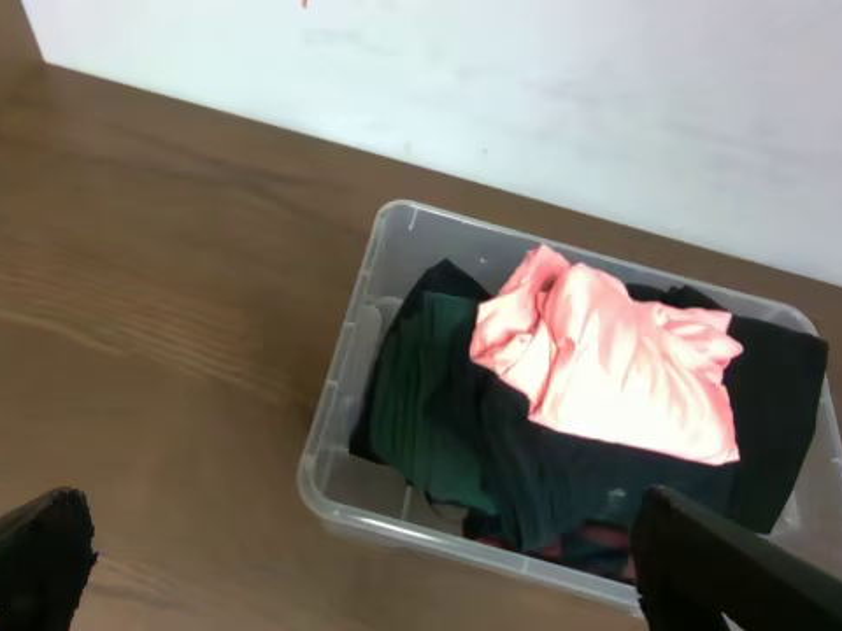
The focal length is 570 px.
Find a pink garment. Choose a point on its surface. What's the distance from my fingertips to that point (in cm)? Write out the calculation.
Where the fingertips would meet: pixel (344, 518), depth: about 9.5 cm
Pink garment: pixel (614, 360), depth: about 38.3 cm
Ahead = object depth - fingertip depth = 38.3 - 9.5 = 28.8 cm
Right of the fingertips: about 17.9 cm
Down from the fingertips: about -0.4 cm
Total distance = sqrt(ahead^2 + right^2 + down^2) = sqrt(28.8^2 + 17.9^2 + (-0.4)^2) = 33.9 cm
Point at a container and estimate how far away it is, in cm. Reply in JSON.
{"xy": [356, 493], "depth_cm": 49.6}
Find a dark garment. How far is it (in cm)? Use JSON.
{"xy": [774, 375], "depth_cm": 44.0}
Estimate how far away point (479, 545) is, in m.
0.36
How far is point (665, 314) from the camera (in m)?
0.42
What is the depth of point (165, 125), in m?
0.71
